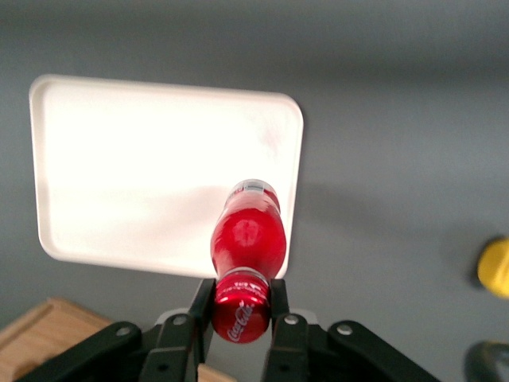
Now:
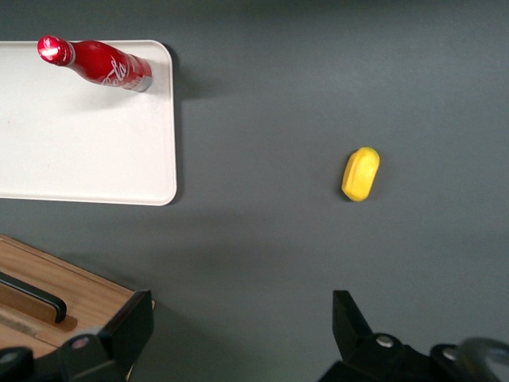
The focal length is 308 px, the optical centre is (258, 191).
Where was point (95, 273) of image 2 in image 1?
hidden
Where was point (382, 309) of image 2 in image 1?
out of view
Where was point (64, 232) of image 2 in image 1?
[139, 301]
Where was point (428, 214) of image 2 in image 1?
out of view
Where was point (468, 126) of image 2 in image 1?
out of view
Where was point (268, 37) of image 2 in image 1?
[418, 104]
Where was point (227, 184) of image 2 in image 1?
[344, 261]
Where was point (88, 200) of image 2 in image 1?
[174, 268]
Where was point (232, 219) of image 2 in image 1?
[345, 299]
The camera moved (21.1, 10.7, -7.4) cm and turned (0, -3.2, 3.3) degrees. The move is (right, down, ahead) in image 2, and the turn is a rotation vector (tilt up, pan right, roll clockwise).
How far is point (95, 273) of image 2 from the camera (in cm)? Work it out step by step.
Match in image 1: hidden, so can't triangulate
Depth by eye ≈ 57.8 cm
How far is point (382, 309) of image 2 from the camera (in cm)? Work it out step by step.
Match in image 1: out of view, so can't triangulate
Depth by eye ≈ 53.6 cm
